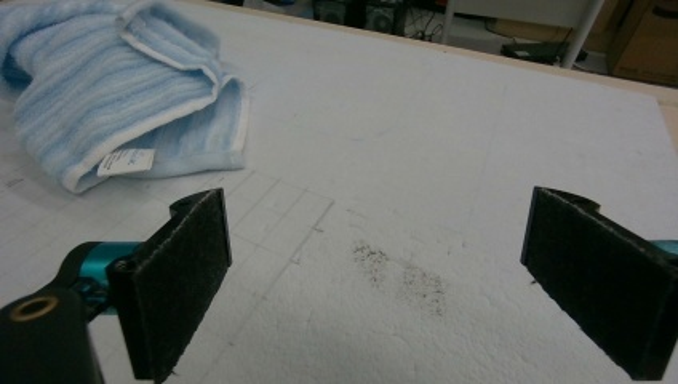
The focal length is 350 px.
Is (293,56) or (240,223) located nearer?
(240,223)

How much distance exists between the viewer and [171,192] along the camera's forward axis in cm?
20.8

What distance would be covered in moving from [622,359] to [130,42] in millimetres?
284

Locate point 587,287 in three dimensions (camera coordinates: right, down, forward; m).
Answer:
(0.054, 0.021, 0.075)

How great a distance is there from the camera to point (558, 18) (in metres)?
1.533

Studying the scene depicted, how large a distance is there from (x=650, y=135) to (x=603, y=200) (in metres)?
0.105

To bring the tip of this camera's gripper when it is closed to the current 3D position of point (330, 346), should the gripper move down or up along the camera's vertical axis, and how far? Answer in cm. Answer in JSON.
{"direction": "down", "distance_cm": 5.8}

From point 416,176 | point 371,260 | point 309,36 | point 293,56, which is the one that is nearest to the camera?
point 371,260

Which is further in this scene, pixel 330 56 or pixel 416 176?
pixel 330 56

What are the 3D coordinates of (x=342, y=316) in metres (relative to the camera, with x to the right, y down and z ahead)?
(0.002, 0.055, 0.154)

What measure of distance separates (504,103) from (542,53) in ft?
6.722

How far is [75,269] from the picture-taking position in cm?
6.8

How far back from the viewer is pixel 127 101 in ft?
0.704

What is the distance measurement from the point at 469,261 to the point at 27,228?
234mm

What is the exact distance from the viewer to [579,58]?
74.85 inches

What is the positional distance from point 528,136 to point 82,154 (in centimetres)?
29.7

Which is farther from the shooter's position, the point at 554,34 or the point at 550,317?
the point at 554,34

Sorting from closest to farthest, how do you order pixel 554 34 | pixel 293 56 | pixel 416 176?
pixel 416 176 → pixel 293 56 → pixel 554 34

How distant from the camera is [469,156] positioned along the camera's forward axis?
0.241m

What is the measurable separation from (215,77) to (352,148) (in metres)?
0.108

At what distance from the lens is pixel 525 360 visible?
0.460ft

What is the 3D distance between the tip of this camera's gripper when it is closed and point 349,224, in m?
0.082

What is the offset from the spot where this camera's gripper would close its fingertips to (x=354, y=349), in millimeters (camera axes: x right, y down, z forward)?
(-2, 59, 31)

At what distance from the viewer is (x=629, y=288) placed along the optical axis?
2.56 inches

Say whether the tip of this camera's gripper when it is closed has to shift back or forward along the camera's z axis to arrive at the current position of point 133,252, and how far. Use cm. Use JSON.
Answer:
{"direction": "back", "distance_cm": 4.6}

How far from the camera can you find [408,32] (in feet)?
6.461

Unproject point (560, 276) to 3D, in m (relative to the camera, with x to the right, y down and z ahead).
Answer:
(0.053, 0.020, 0.083)
